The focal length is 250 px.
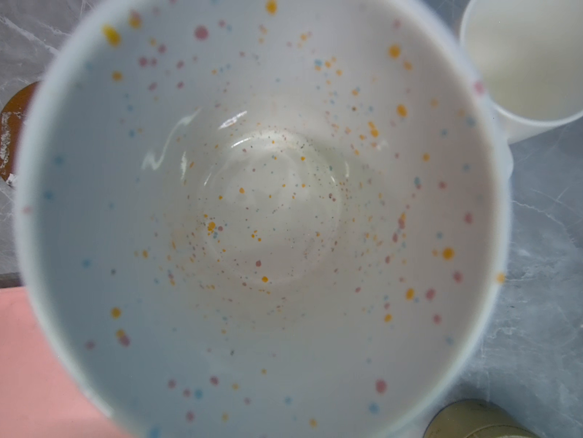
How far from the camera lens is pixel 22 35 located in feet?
0.769

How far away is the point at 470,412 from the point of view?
0.213m

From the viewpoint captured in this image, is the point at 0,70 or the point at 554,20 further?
the point at 0,70

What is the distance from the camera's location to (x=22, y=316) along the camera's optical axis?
21.6 cm

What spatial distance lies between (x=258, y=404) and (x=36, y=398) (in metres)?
0.283

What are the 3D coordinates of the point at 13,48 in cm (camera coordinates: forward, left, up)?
(23.3, 28.3, 16.2)

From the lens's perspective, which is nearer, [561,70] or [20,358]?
[561,70]

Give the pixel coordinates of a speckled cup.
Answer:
[262, 208]

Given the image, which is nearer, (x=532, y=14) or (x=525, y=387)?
(x=532, y=14)

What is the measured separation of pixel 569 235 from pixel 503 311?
3.63 inches

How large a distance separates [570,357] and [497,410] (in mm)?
84

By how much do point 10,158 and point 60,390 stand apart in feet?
0.664

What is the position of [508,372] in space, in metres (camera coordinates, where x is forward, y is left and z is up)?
(0.229, -0.191, -0.127)

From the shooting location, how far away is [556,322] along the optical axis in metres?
0.233

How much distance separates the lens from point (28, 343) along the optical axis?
0.706 feet

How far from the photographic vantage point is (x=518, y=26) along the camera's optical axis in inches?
6.13

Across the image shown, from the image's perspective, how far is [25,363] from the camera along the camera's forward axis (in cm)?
21.4

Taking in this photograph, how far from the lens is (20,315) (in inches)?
8.50
